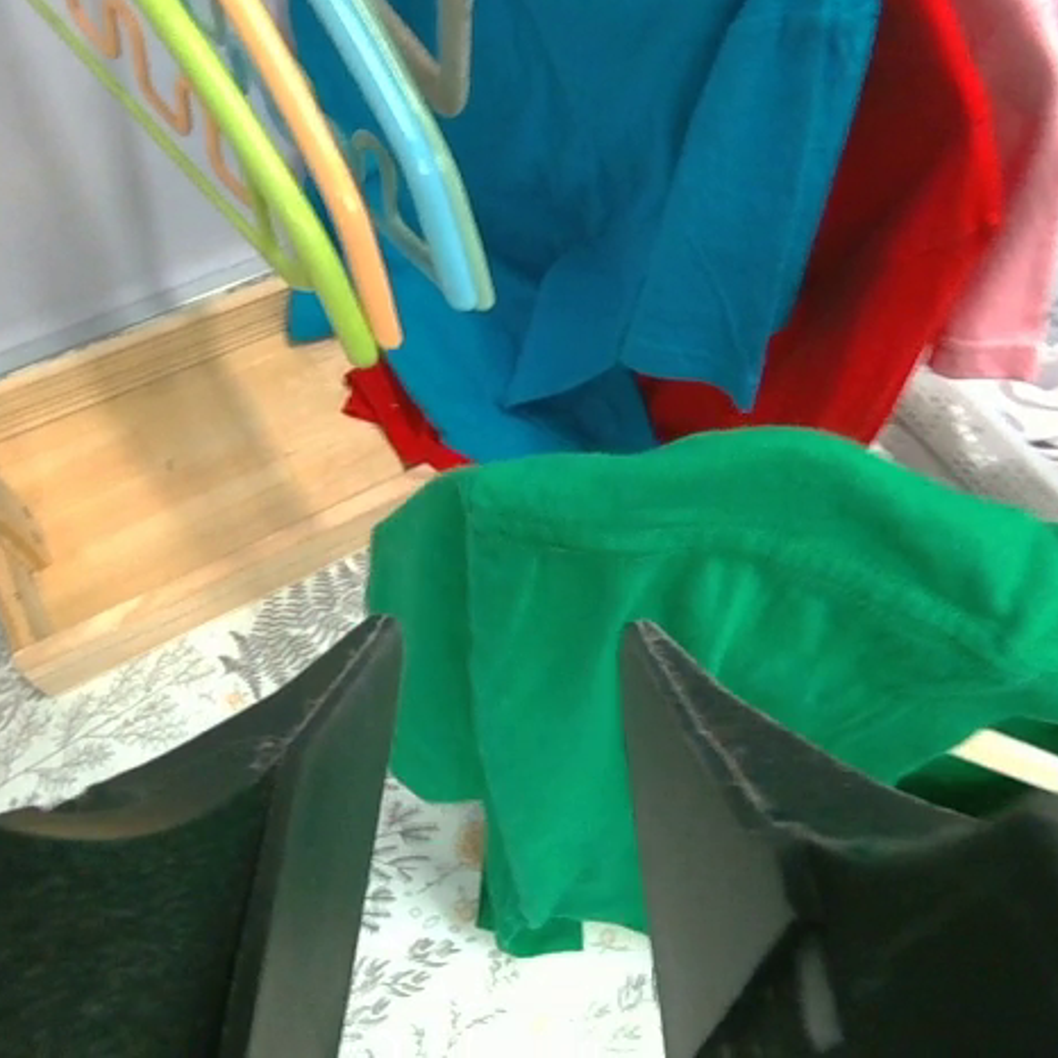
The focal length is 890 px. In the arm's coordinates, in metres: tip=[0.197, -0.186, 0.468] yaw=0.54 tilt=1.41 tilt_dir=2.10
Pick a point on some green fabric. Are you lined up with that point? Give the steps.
Green fabric: pixel (895, 614)
Going straight down, the gripper lands at: (455, 930)
Offset right in the picture ≈ 0.087 m
Offset up in the picture ≈ 0.019 m
Picture right, in the arm's axes = (cos(yaw), sin(yaw)) = (cos(0.54), sin(0.54)) = (0.858, 0.514)
Picture up, in the arm's axes = (-sin(yaw), cos(yaw)) = (-0.514, 0.858)
Move = offset right × picture right + offset up × picture up = 0.087 × (0.858, 0.514) + 0.019 × (-0.514, 0.858) = (0.065, 0.061) m
New position = tip + move = (0.197, -0.186) + (0.065, 0.061) = (0.262, -0.125) m
Distance to move = √(0.065² + 0.061²) = 0.089 m
Lined up (within 0.02 m)? 0.089 ≥ 0.02, so no
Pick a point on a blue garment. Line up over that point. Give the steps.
Blue garment: pixel (648, 132)
Going straight down, the gripper lands at: (455, 930)
Offset right in the picture ≈ 0.085 m
Offset up in the picture ≈ 0.350 m
Picture right, in the arm's axes = (cos(yaw), sin(yaw)) = (cos(0.54), sin(0.54)) = (0.858, 0.514)
Picture up, in the arm's axes = (-sin(yaw), cos(yaw)) = (-0.514, 0.858)
Move = offset right × picture right + offset up × picture up = 0.085 × (0.858, 0.514) + 0.350 × (-0.514, 0.858) = (-0.107, 0.344) m
New position = tip + move = (0.197, -0.186) + (-0.107, 0.344) = (0.090, 0.158) m
Distance to move = √((-0.107)² + 0.344²) = 0.360 m
Lined up to begin with (within 0.02 m)? 0.360 ≥ 0.02, so no
